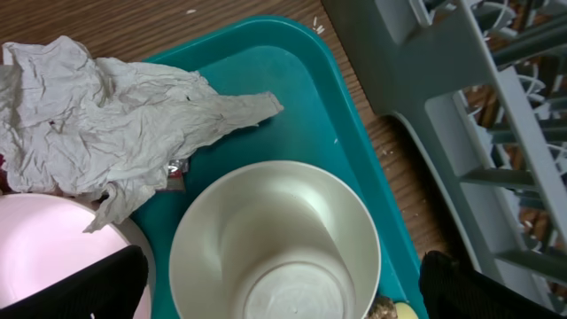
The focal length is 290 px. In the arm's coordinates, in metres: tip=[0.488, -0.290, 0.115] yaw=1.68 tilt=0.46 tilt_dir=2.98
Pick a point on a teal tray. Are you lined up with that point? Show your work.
Teal tray: at (264, 54)
Where the gripper would land: (271, 231)
Gap right in the picture ≈ 0.001 m
Gap up in the picture ≈ 0.106 m
Picture right, in the arm's axes = (cos(yaw), sin(yaw)) = (cos(1.68), sin(1.68)) = (-0.109, 0.994)
Picture up, in the arm's axes = (-sin(yaw), cos(yaw)) = (-0.994, -0.109)
Move = gap right · picture right + gap up · picture up = 0.001 · (-0.109, 0.994) + 0.106 · (-0.994, -0.109) = (-0.105, -0.011) m
New position = tip + move = (0.488, -0.290) + (-0.105, -0.011) = (0.383, -0.301) m
Distance to move = √((-0.105)² + (-0.011)²) = 0.106 m
Lined up (within 0.02 m)? 0.106 ≥ 0.02, so no
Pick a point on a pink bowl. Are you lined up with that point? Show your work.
Pink bowl: at (48, 249)
Where the gripper would land: (271, 231)
Gap right in the picture ≈ -0.140 m
Gap up in the picture ≈ -0.026 m
Picture right, in the arm's axes = (cos(yaw), sin(yaw)) = (cos(1.68), sin(1.68)) = (-0.109, 0.994)
Picture up, in the arm's axes = (-sin(yaw), cos(yaw)) = (-0.994, -0.109)
Move = gap right · picture right + gap up · picture up = -0.140 · (-0.109, 0.994) + (-0.026) · (-0.994, -0.109) = (0.041, -0.136) m
New position = tip + move = (0.488, -0.290) + (0.041, -0.136) = (0.529, -0.426) m
Distance to move = √(0.041² + (-0.136)²) = 0.142 m
Lined up (within 0.02 m)? 0.142 ≥ 0.02, so no
